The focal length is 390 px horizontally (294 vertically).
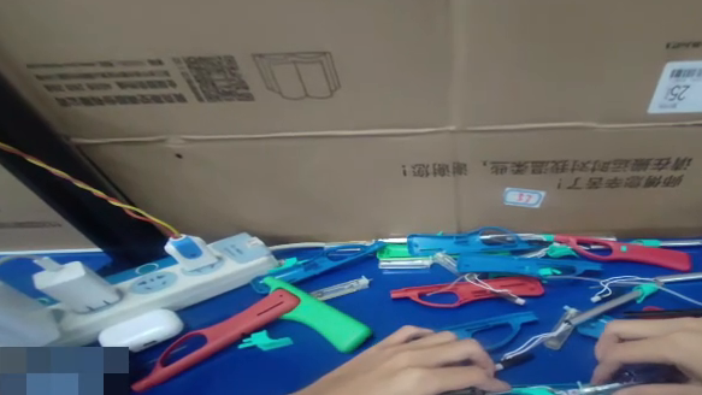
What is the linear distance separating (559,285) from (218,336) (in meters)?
0.32

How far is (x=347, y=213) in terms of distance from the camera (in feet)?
1.53

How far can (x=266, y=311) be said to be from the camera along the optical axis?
372mm

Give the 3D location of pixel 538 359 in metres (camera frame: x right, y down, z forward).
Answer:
(0.146, 0.167, 0.259)

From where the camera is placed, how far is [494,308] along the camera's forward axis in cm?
32.6

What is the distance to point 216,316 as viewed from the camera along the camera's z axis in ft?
1.35

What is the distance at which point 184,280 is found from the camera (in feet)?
1.40

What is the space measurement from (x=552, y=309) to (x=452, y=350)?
0.14 m

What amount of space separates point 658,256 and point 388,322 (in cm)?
30.8

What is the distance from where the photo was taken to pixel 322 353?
0.32m

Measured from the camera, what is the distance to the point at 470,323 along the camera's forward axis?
311mm

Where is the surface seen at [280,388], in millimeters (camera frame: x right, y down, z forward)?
(-62, 200, 299)

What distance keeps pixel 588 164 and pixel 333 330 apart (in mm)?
324

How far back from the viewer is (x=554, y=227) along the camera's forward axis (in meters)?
0.42

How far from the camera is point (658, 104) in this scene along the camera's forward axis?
315mm

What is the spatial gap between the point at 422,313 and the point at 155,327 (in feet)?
0.80

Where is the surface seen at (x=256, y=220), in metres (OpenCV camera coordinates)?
(-0.102, 0.038, 0.488)

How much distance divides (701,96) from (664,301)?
235 millimetres
